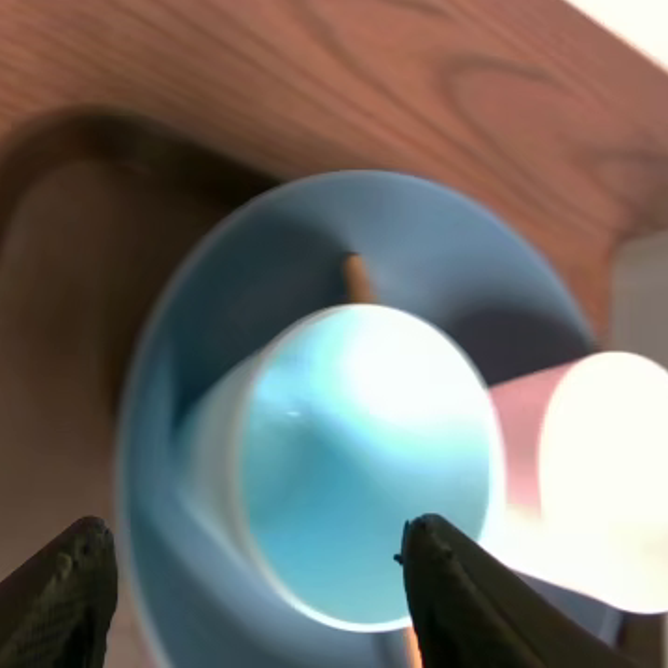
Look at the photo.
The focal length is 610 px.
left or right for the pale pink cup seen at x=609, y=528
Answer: Right.
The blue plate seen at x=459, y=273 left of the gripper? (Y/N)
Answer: N.
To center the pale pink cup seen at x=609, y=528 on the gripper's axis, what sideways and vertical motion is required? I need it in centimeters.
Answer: Right 10.8 cm, then down 6.1 cm.
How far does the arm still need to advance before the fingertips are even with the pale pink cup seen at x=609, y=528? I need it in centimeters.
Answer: 6.7 cm.
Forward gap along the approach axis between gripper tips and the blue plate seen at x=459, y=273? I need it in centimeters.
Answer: 16.4 cm.
